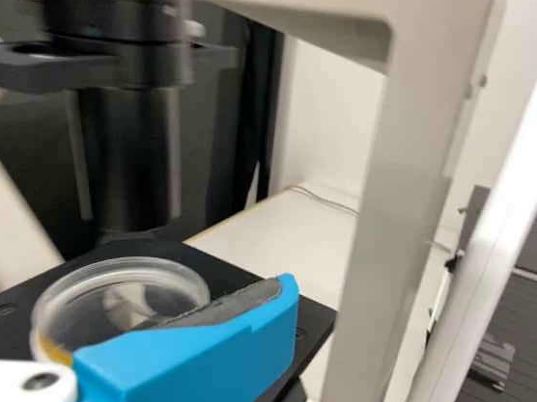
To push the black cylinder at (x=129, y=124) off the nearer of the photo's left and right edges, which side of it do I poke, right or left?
right
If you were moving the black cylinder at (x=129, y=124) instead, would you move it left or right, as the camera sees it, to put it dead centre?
right
